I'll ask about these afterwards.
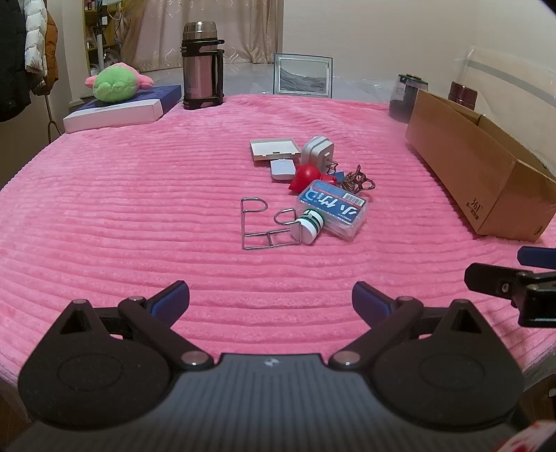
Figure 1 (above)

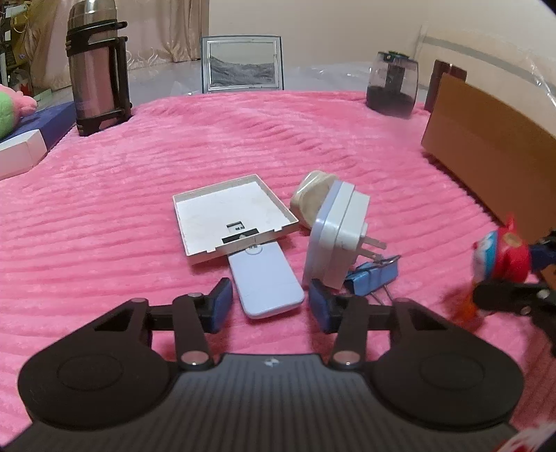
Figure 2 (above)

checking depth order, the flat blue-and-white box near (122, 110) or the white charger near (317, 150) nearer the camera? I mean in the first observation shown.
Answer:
The white charger, I think.
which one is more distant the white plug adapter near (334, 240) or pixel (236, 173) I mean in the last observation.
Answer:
Pixel (236, 173) is the more distant one.
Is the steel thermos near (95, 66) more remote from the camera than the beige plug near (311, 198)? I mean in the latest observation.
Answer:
yes
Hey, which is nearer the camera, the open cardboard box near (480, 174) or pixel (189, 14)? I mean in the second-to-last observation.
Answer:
Looks like the open cardboard box near (480, 174).
